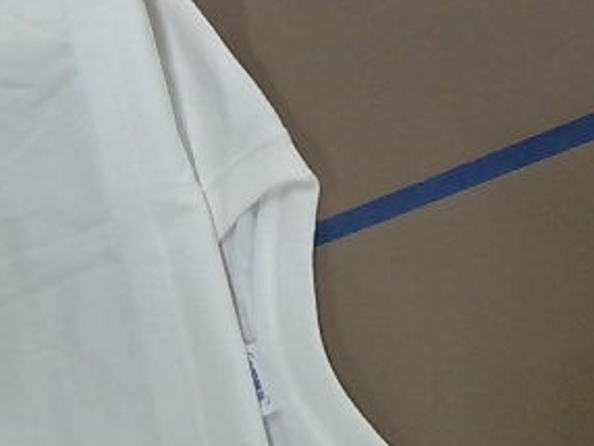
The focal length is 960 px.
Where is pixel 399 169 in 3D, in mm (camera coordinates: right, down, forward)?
(42, -22, 393)

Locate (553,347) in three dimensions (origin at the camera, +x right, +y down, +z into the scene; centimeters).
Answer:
(9.8, 4.8, 36.3)

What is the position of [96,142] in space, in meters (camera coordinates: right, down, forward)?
(-0.089, -0.037, 0.448)

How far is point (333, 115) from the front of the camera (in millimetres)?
407

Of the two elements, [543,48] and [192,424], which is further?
[192,424]

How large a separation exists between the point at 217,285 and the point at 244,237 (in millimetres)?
23

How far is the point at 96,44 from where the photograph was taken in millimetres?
432

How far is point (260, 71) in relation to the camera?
42.3 cm

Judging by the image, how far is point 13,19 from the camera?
0.452m

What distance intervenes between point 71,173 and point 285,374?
13.9 centimetres

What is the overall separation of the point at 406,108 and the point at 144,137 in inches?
4.63

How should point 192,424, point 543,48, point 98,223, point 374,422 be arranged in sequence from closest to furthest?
1. point 543,48
2. point 374,422
3. point 192,424
4. point 98,223

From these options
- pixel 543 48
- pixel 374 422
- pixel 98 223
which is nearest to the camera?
pixel 543 48

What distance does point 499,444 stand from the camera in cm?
37.3

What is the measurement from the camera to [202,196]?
0.422 metres

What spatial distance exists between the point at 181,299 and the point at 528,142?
0.533 feet

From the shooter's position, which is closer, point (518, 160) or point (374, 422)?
point (518, 160)

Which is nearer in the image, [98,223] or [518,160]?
[518,160]

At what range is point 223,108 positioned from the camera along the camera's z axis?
41.9 centimetres

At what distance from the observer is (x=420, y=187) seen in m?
0.389

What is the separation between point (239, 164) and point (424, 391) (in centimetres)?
12.2

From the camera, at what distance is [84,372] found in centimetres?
45.3

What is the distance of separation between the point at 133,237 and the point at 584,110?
0.204m
